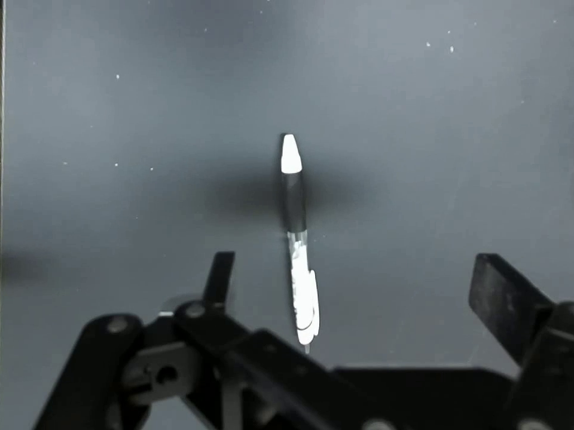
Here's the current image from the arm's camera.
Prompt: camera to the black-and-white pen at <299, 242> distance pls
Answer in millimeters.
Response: Its depth is about 253 mm.

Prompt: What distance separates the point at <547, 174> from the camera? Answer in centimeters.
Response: Its depth is about 26.5 cm.

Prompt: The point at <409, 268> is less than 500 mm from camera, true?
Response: yes

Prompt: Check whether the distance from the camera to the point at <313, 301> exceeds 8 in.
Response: yes

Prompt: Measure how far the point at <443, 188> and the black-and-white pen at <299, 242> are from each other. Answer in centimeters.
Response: Around 9.0 cm, point to point.

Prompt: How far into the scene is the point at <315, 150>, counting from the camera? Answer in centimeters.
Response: About 23.8 cm.

